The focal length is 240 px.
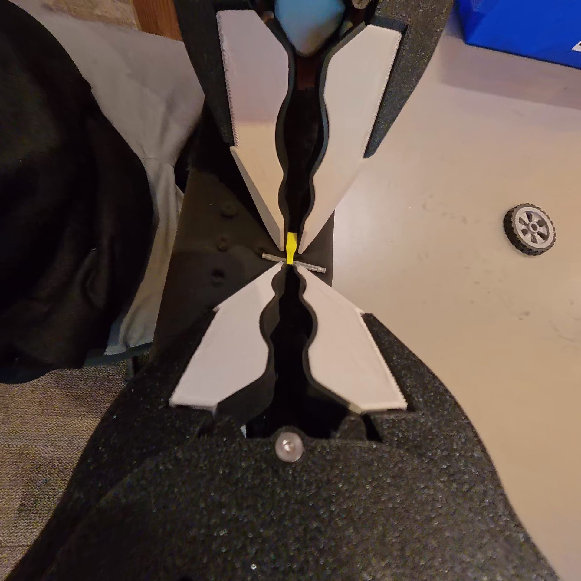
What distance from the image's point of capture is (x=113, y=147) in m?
0.254

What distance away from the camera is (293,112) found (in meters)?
0.176

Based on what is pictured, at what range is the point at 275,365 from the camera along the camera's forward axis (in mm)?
137

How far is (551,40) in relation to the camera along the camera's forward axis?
250mm

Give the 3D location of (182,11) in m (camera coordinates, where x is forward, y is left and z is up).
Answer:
(0.083, 0.036, 0.094)

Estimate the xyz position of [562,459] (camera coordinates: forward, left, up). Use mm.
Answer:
(173, -193, -120)

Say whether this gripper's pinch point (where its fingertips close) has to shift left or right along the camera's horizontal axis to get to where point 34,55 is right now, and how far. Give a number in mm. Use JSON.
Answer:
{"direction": "left", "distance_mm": 214}

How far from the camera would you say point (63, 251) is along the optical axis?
0.201 m

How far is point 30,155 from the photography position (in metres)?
0.173

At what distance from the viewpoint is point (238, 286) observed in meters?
0.142

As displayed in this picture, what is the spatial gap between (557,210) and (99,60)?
1.764 ft

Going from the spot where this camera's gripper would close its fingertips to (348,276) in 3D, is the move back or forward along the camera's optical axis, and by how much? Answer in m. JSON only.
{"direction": "forward", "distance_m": 0.025}

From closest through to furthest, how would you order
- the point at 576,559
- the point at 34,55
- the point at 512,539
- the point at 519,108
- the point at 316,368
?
the point at 512,539
the point at 316,368
the point at 576,559
the point at 34,55
the point at 519,108

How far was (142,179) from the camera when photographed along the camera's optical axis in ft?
0.913

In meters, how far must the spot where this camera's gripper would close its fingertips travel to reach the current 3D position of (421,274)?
0.106

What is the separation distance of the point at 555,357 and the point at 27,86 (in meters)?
0.454

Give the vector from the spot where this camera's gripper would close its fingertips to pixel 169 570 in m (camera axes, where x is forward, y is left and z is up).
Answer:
(-0.116, 0.019, -0.057)

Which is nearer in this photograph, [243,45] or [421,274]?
[243,45]

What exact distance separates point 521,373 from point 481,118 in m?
0.236

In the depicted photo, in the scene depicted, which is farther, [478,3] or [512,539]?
[478,3]

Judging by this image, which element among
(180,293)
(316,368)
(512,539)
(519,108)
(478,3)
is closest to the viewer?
(512,539)

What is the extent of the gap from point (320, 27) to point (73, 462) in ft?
3.755

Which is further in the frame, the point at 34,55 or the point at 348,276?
the point at 34,55

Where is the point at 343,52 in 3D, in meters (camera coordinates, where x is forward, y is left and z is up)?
(0.089, -0.019, 0.087)

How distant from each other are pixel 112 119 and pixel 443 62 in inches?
14.80

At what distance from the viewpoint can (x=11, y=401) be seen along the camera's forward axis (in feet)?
2.504

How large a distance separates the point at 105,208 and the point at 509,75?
43.2 centimetres
